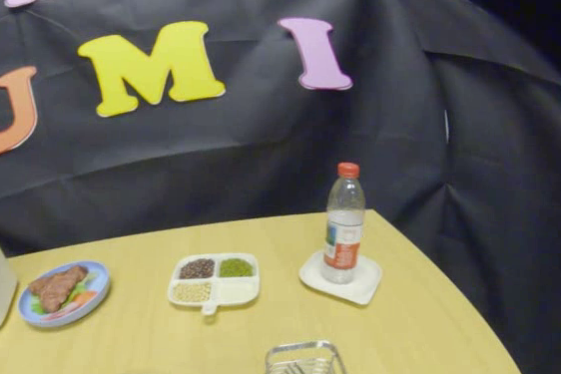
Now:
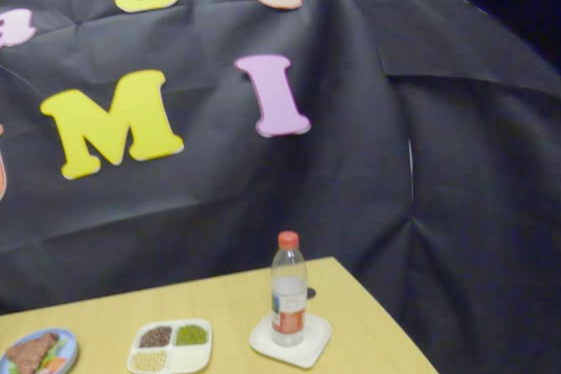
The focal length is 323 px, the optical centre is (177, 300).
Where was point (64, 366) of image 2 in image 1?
[94, 299]
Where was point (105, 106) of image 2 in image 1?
[146, 50]
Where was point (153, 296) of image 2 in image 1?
[190, 233]
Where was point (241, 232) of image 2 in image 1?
[280, 178]
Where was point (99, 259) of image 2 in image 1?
[131, 199]
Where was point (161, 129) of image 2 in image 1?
[203, 73]
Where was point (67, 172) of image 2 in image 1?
[102, 110]
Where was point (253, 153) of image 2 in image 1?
[294, 103]
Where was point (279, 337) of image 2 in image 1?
[330, 273]
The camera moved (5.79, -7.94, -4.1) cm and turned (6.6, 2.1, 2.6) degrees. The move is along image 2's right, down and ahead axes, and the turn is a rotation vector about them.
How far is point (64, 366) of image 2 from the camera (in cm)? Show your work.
Same point in image 1: (94, 299)
Lens distortion: too large to triangulate
Depth ≈ 58.2 cm
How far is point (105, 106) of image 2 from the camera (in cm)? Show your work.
Same point in image 1: (146, 50)
Lens distortion: too large to triangulate
Depth ≈ 69.7 cm
